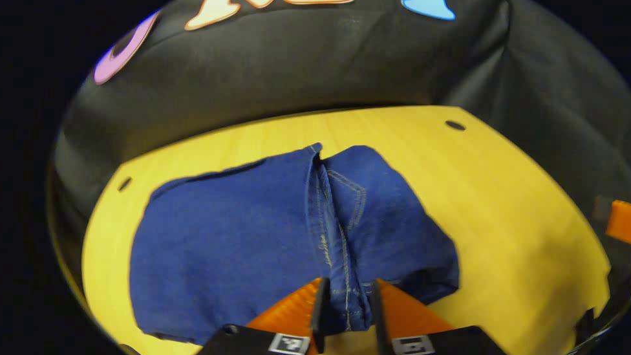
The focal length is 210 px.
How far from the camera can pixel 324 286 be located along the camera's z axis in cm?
11.7

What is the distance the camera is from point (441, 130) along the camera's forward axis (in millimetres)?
368

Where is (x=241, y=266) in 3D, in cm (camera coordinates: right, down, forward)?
(-7.3, 9.0, 16.5)

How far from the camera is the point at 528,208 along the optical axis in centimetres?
19.3

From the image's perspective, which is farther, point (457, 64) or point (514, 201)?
point (457, 64)

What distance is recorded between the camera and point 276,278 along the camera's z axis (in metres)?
0.153

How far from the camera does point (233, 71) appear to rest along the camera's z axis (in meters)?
0.346

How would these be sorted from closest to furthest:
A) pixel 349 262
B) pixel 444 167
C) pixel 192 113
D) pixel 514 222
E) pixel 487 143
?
pixel 349 262
pixel 514 222
pixel 444 167
pixel 487 143
pixel 192 113

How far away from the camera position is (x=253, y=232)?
0.636ft

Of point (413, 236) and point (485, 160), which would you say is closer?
point (413, 236)

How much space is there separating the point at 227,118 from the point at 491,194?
54.7 centimetres

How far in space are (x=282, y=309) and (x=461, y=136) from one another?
0.462 metres

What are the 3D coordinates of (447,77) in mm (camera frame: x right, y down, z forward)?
(315, -308, 388)

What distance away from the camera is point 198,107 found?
391mm

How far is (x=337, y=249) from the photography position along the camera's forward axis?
161 millimetres

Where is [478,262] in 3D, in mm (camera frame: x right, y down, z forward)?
(180, 106, 155)

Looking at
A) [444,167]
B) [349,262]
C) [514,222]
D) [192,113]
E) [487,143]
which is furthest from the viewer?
[192,113]

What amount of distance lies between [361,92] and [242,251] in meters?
0.421

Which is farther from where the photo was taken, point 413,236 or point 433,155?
point 433,155

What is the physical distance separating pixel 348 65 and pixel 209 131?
1.175 ft

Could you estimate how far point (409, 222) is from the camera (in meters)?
0.179

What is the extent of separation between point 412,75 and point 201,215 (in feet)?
1.673

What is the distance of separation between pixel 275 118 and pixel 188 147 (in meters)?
0.222
